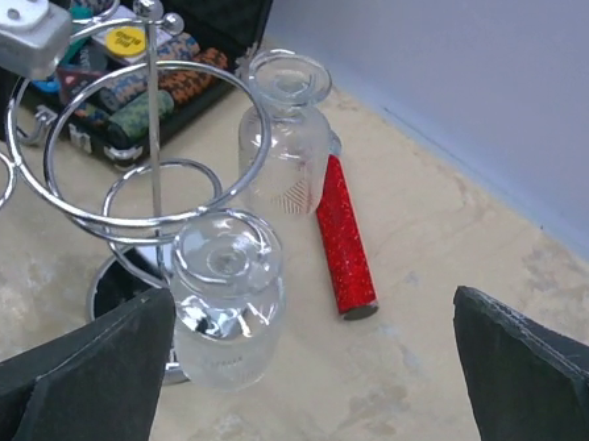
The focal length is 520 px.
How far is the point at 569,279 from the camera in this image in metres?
0.587

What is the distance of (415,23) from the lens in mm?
629

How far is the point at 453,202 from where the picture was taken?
2.055ft

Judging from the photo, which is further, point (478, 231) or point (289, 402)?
point (478, 231)

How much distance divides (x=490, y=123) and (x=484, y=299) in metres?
0.565

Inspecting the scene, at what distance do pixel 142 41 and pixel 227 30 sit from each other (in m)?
0.104

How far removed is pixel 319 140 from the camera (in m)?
0.370

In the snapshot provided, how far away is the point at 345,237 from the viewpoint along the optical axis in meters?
0.528

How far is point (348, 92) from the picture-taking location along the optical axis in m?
0.708

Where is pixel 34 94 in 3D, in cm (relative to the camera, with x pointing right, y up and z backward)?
(-27.8, 13.5, -56.8)

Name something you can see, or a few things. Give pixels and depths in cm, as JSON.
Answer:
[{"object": "red glittery tube", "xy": [341, 236], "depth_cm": 52.9}]

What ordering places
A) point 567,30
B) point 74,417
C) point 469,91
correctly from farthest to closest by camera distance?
point 469,91 → point 567,30 → point 74,417

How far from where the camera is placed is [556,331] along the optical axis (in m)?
0.544

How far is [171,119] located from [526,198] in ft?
1.455

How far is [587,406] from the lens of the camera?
73 millimetres

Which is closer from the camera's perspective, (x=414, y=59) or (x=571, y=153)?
(x=571, y=153)

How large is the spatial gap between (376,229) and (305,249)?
8.9 centimetres

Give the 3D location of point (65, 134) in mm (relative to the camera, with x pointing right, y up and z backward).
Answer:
(-254, 95, -587)
